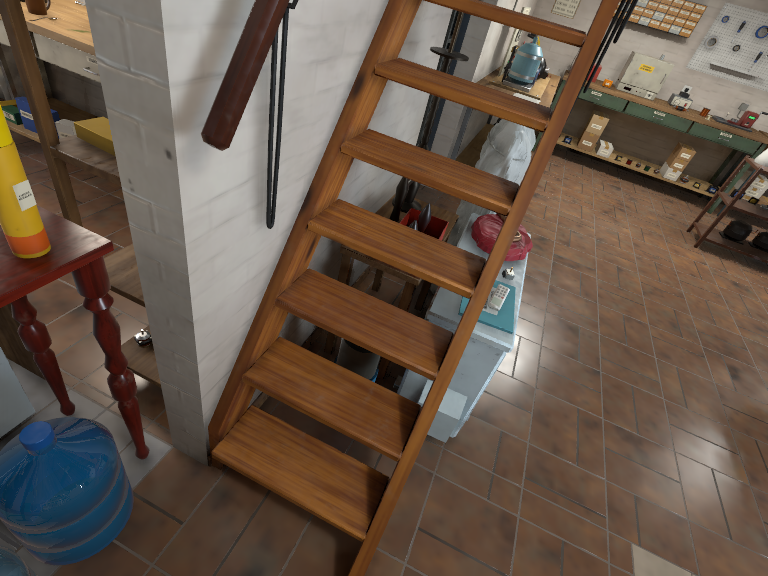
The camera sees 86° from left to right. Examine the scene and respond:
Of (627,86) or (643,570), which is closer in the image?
(643,570)

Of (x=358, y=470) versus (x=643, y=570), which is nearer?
(x=358, y=470)

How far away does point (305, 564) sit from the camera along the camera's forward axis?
1.27 meters

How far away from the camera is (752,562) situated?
1597 mm

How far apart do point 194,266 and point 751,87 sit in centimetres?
614.3

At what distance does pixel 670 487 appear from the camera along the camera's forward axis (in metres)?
1.78

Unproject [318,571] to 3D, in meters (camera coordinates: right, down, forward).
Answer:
(-0.202, 0.874, 1.264)

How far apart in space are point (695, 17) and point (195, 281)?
571.9 cm

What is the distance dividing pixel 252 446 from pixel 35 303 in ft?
4.20

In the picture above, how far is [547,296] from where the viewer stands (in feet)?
8.90

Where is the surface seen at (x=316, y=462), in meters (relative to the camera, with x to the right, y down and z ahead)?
(-0.216, 0.559, 1.314)

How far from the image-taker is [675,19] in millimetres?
4350

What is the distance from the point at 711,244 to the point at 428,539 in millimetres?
4274

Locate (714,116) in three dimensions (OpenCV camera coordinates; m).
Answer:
(3.655, -1.897, 4.536)

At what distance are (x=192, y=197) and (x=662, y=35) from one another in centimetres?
576.9

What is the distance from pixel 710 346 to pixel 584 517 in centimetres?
181.4

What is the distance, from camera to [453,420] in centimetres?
151.6

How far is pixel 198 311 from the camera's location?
0.99 metres

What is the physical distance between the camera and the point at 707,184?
501.6 cm

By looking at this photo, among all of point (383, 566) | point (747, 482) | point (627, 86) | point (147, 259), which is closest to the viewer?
point (147, 259)

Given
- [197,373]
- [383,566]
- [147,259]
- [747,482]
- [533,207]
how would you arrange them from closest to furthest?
[147,259]
[197,373]
[383,566]
[747,482]
[533,207]

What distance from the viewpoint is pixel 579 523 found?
5.134 ft

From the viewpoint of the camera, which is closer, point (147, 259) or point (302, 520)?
point (147, 259)
